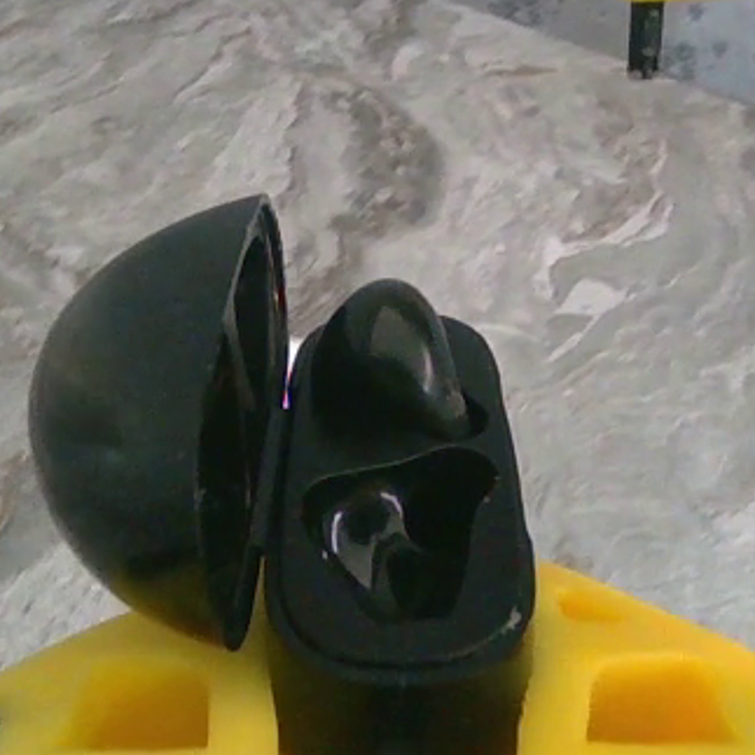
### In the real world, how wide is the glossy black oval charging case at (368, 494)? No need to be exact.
5 cm

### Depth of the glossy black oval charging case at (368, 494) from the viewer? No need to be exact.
7 cm

